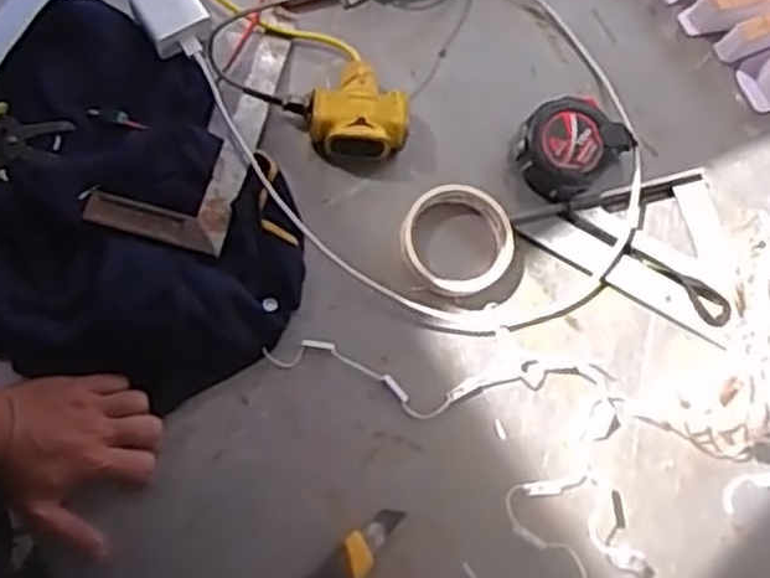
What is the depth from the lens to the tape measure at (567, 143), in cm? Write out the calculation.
Edge pixels: (525, 183), (603, 111)
Real size across the line of sight ≈ 9.1 cm
Size in the image = √((603 - 525)² + (183 - 111)²) = 106 px
Focal length ≈ 880 px
Distance = focal length · real size / size in the image = 880 · 9.1 / 106 = 75.5 cm
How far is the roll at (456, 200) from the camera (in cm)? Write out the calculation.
Edge pixels: (457, 184), (457, 300)
Real size across the line of sight ≈ 9.6 cm
Size in the image = 300 - 184 = 116 px
Distance = focal length · real size / size in the image = 880 · 9.6 / 116 = 72.8 cm
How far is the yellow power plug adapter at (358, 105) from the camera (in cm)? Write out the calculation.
Edge pixels: (307, 110), (409, 110)
Real size across the line of sight ≈ 8.7 cm
Size in the image = 409 - 307 = 102 px
Distance = focal length · real size / size in the image = 880 · 8.7 / 102 = 75.1 cm
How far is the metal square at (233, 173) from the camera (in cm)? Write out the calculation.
Edge pixels: (267, 44), (195, 251)
Real size across the line of sight ≈ 18.3 cm
Size in the image = √((267 - 195)² + (251 - 44)²) = 219 px
Distance = focal length · real size / size in the image = 880 · 18.3 / 219 = 73.5 cm
